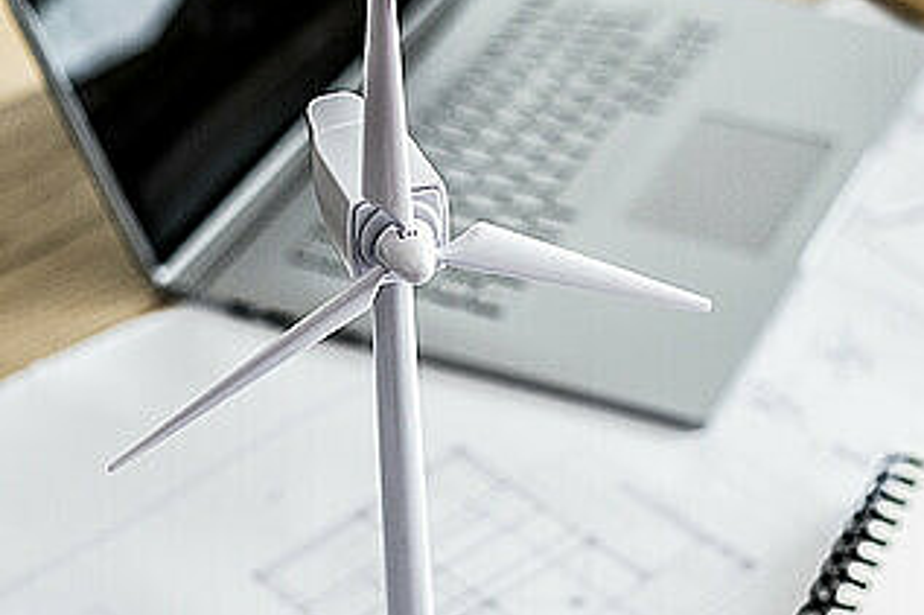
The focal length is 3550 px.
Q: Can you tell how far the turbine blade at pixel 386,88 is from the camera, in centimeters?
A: 100.3 centimeters
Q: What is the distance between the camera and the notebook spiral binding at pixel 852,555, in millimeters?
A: 1198 millimeters
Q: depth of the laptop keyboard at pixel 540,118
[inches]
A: 57.2 inches
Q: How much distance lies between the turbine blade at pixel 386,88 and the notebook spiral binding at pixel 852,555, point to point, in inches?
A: 11.1 inches
